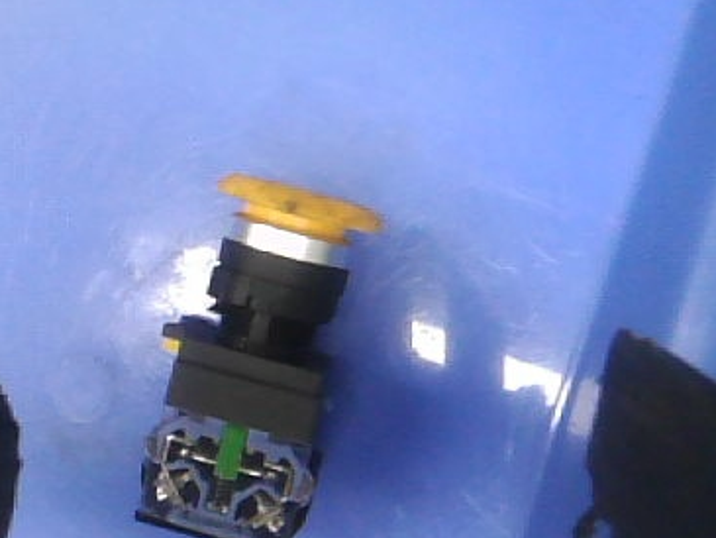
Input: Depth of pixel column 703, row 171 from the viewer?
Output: 8.3 inches
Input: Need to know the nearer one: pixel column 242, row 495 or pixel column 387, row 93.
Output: pixel column 242, row 495
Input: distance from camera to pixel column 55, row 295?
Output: 9.2 inches
